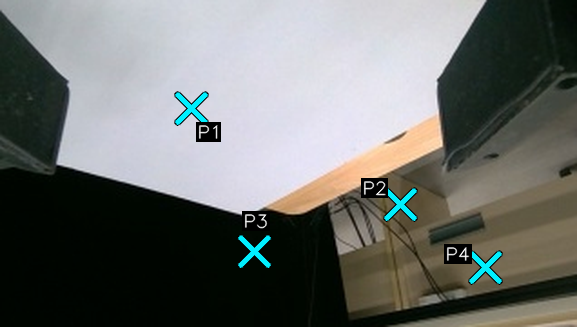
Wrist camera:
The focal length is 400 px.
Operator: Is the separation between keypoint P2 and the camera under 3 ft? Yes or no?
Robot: no
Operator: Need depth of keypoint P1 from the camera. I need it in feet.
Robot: 1.2 ft
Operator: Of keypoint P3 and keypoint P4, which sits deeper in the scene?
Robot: keypoint P3
